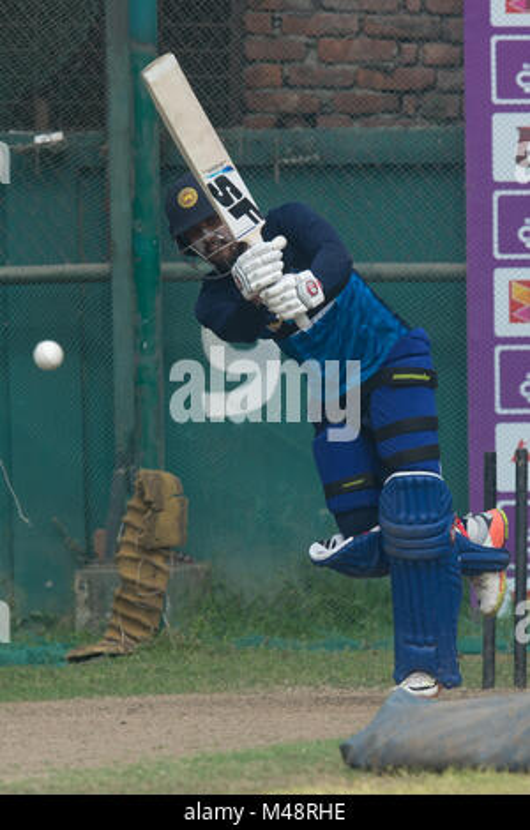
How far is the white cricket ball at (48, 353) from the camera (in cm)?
1458.6
